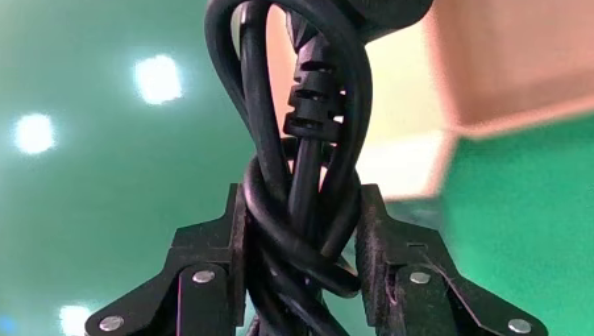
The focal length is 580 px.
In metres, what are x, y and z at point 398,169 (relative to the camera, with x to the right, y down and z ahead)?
(0.087, 0.002, 0.504)

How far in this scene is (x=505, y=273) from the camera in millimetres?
482

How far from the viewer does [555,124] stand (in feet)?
1.466

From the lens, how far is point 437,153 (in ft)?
1.545

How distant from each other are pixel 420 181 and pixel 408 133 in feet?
0.143

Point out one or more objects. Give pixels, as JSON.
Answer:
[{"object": "power cord", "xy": [299, 181]}]

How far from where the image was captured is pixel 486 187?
48.2 centimetres

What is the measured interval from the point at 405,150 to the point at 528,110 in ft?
0.336

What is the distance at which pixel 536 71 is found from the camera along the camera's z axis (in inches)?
17.61

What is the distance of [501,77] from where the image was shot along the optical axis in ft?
1.519

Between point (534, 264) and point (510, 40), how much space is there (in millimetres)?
179

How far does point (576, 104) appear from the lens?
42.9 cm

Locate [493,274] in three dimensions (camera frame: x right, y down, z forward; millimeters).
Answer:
(166, 91, 488)

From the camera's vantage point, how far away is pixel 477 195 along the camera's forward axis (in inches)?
19.22
